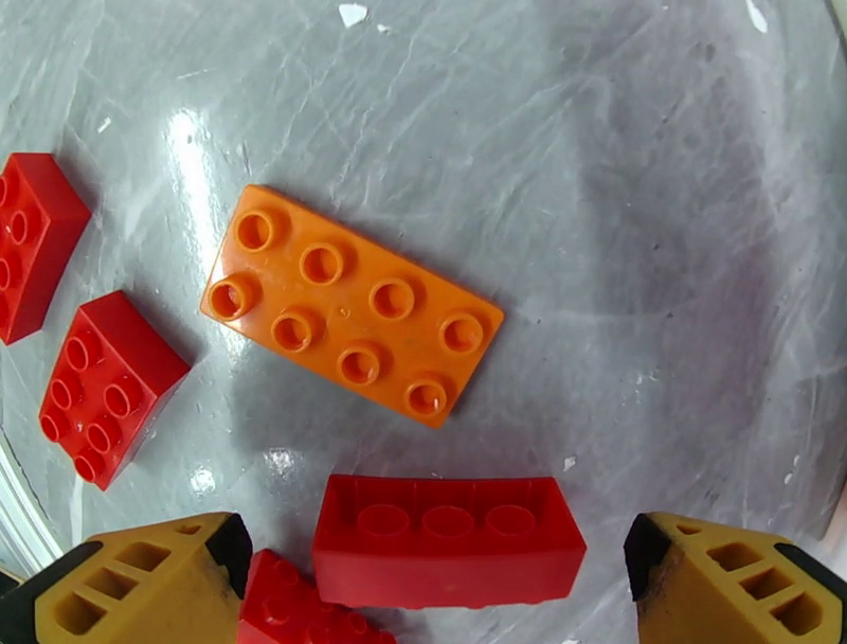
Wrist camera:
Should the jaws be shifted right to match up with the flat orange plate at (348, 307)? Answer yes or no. No.
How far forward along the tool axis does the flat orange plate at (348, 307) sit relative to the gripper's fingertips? 2.7 centimeters.
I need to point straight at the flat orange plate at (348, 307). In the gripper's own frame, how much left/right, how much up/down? 2.1 centimeters left and 4.5 centimeters up.
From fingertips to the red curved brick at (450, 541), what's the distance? 0.3 centimeters.
